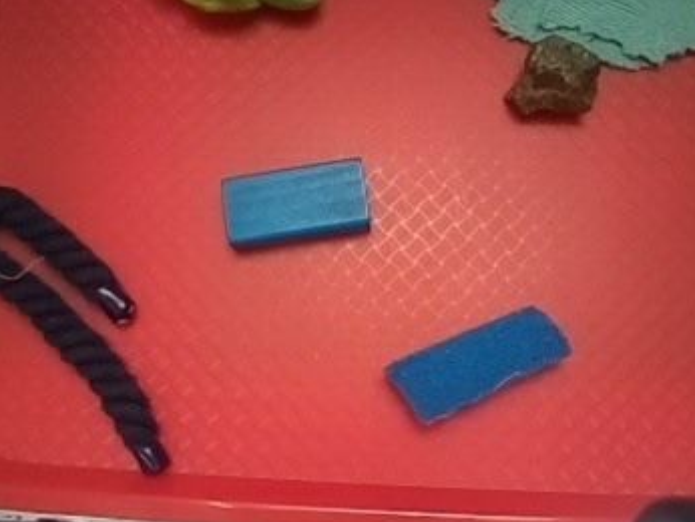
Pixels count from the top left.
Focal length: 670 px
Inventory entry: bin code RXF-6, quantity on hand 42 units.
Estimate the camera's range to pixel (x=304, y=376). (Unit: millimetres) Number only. 293
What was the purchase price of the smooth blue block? The photo cannot show that.
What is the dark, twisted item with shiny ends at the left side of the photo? Dark rope
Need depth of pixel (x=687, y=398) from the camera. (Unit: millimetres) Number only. 286
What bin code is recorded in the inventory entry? The recorded bin code is RXF-6.
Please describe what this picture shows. The picture shows a red textured surface holding two blue rectangular pieces, a dark rope, a rough brown lump, a teal cloth and part of a green object.
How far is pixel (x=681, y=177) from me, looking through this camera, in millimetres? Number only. 306
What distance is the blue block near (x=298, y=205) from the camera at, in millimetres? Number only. 298
